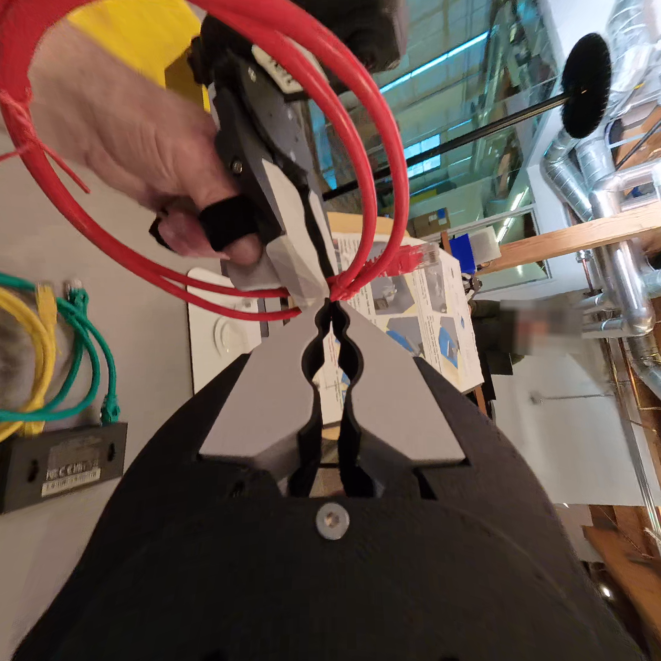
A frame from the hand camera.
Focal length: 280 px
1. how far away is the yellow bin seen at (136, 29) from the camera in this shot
0.40m
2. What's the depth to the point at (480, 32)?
4.58m
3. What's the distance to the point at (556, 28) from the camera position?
2.32m
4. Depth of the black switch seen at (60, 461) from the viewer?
0.23m
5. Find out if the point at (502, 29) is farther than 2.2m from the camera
yes
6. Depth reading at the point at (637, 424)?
2.98m
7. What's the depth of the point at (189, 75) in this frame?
0.43m
